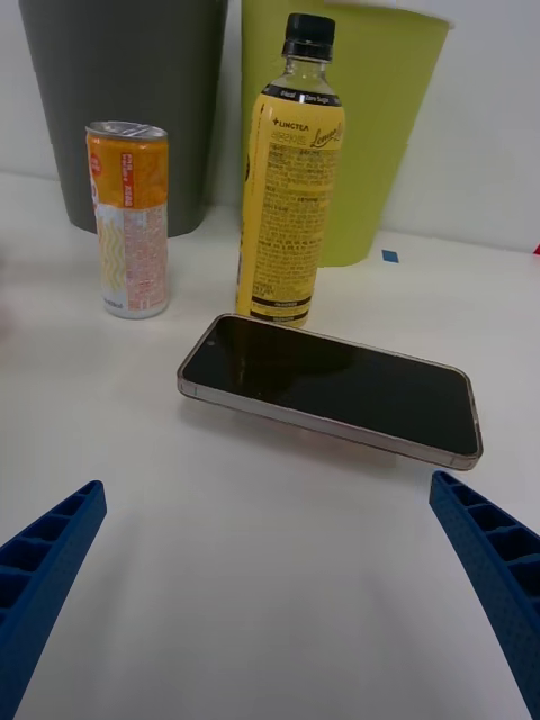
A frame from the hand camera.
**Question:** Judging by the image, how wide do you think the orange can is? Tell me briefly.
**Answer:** 4.9 centimetres or so.

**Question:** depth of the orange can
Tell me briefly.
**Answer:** It's about 30.0 centimetres away.

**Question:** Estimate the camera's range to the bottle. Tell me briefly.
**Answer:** It's roughly 29.2 centimetres from the lens.

